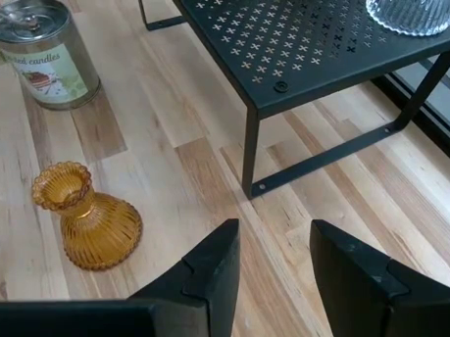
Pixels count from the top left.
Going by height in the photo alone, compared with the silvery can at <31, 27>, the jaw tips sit lower.
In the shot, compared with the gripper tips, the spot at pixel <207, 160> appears higher.
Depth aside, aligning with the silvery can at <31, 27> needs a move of 22.2 cm to the left and 8.4 cm up.
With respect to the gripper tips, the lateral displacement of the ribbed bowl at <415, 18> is 11.8 cm to the right.
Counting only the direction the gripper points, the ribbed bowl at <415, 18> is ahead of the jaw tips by 18.1 cm.
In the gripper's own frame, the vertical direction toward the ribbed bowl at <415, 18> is up.
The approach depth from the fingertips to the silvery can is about 23.8 cm.
